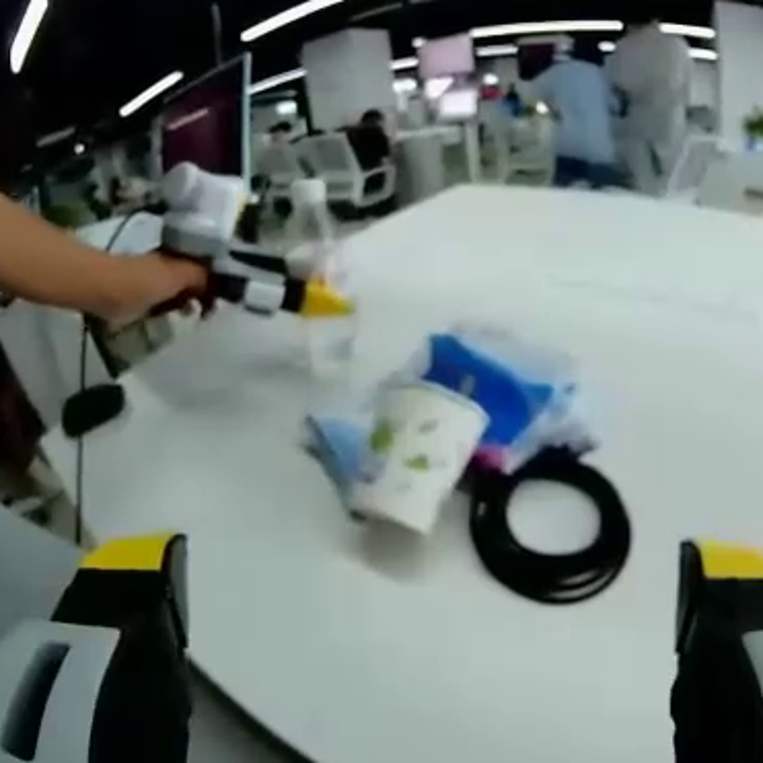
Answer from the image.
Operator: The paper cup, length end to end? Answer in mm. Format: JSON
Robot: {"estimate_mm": 81}
